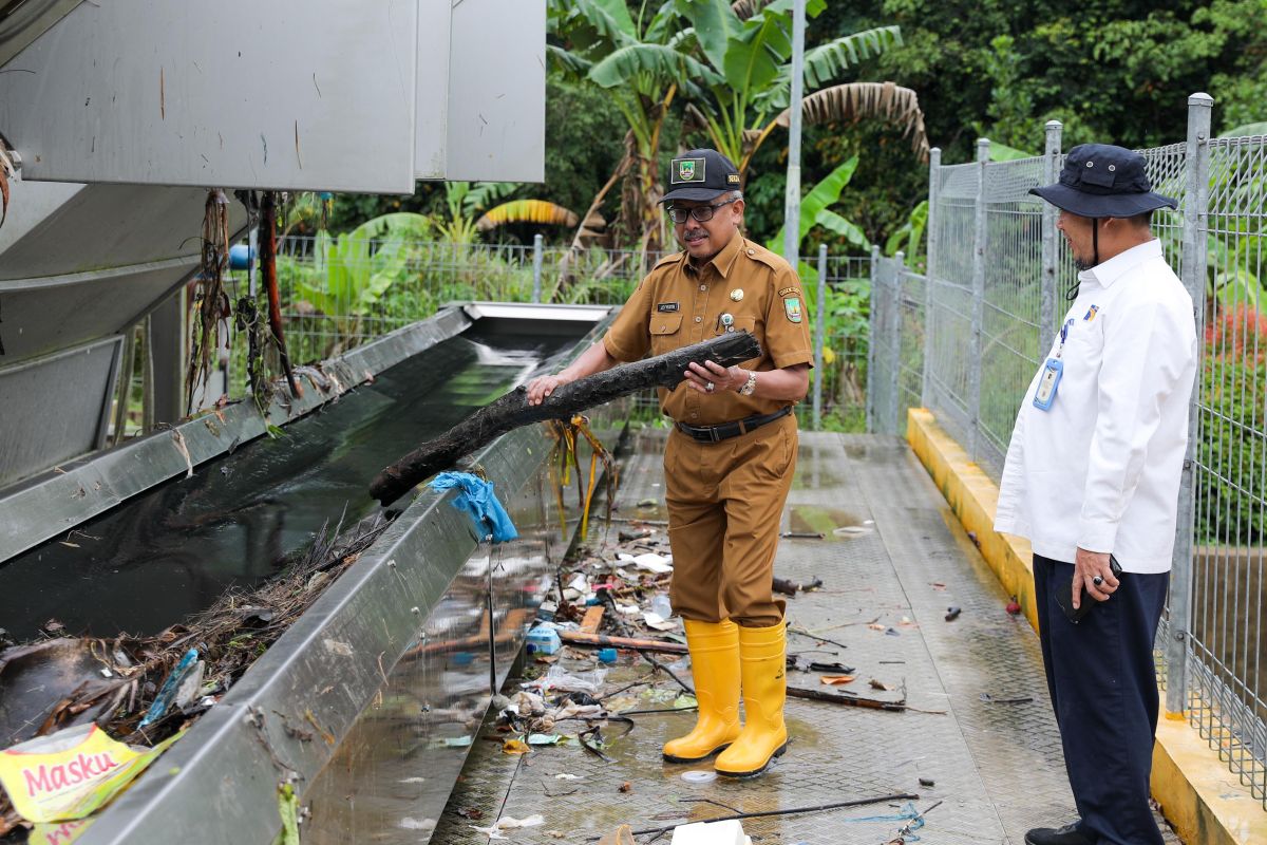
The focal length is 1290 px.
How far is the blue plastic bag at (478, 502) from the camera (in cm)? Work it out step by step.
Edges: (446, 470), (514, 539)
Real size: about 32.9 cm
Apparent size = sqrt((514 - 446)^2 + (539 - 470)^2) = 97 px
Depth = focal length * real size / apparent size = 1290 * 32.9 / 97 = 437.5 cm
